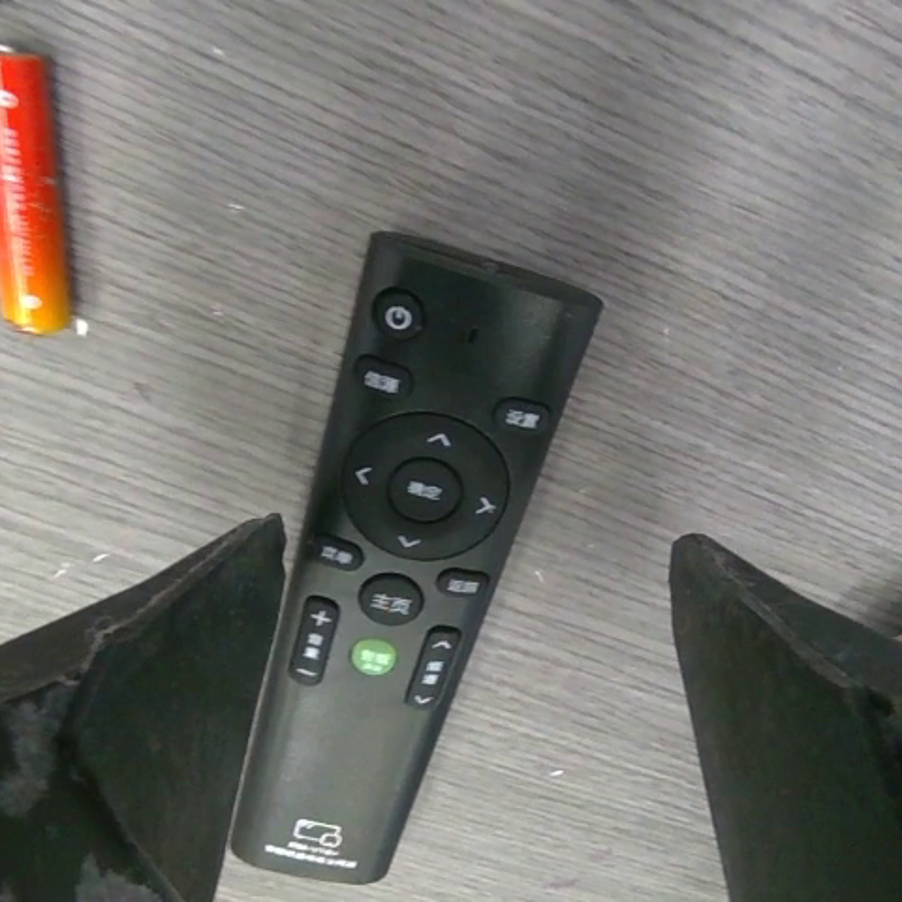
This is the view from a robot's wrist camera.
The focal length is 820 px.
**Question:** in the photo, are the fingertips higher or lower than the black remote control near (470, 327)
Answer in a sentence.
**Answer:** In the photo, the fingertips appear lower than the black remote control near (470, 327).

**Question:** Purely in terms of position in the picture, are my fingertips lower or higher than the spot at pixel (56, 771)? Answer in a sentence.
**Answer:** The fingertips are higher in the picture.

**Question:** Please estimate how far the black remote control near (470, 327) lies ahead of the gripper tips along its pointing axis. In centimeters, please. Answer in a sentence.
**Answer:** Looking down the gripper's axis, the fingertips are behind the black remote control near (470, 327) by 1.7 centimeters.

